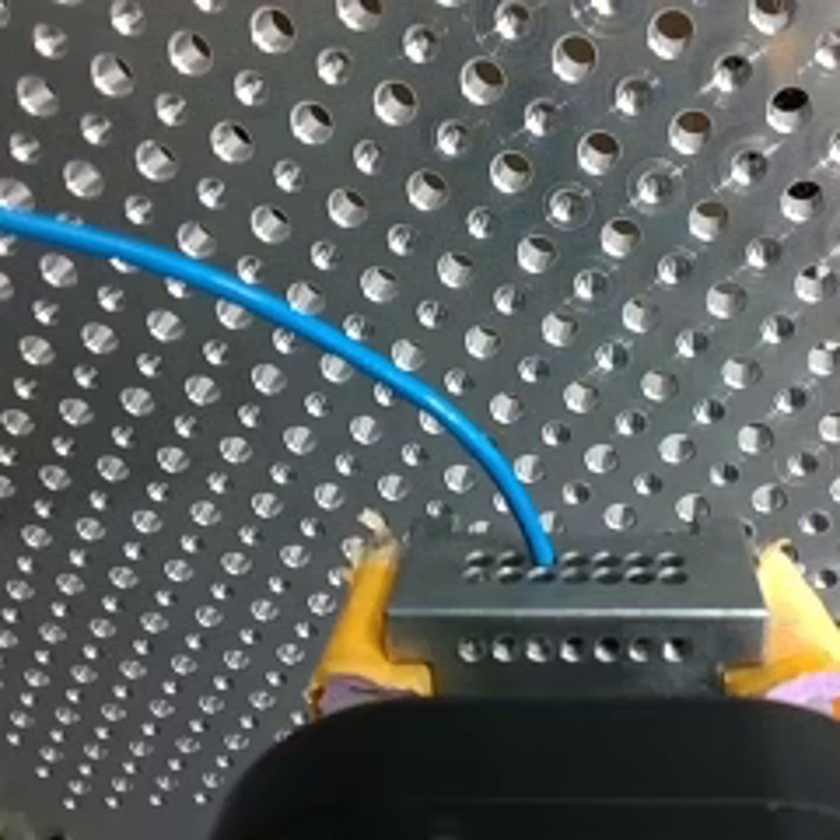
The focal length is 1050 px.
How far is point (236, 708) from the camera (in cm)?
36.4
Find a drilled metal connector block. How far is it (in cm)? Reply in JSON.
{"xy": [628, 621], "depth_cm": 11.2}
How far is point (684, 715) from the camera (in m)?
0.08
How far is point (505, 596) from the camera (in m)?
0.12
